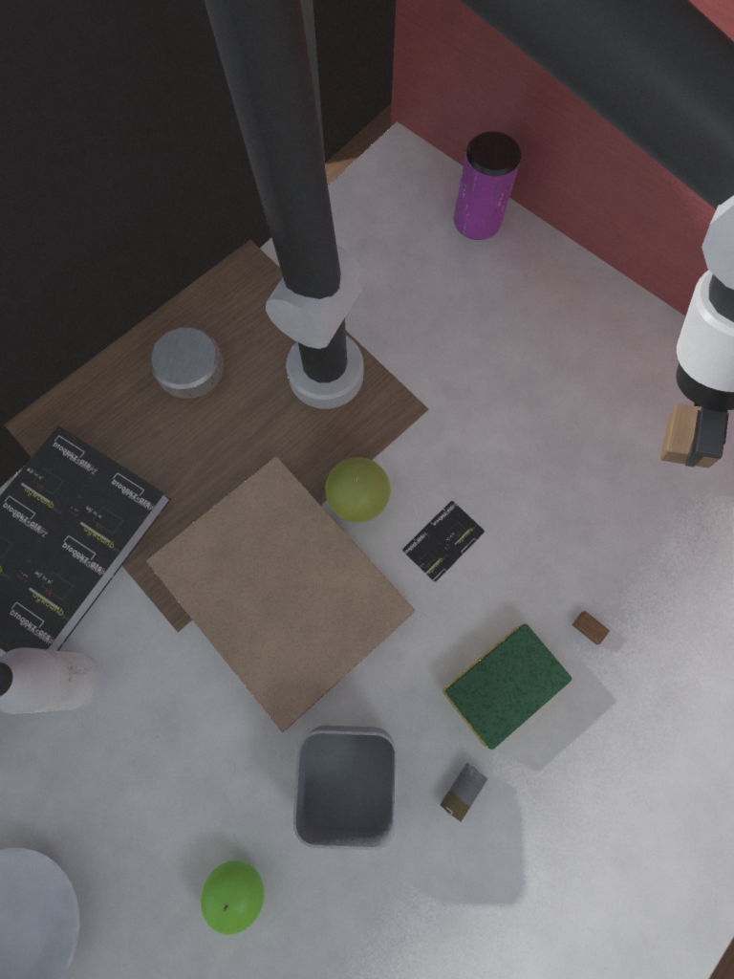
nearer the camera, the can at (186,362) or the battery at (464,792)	The battery
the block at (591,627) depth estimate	70.2 cm
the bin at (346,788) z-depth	66.4 cm
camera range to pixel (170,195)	115.0 cm
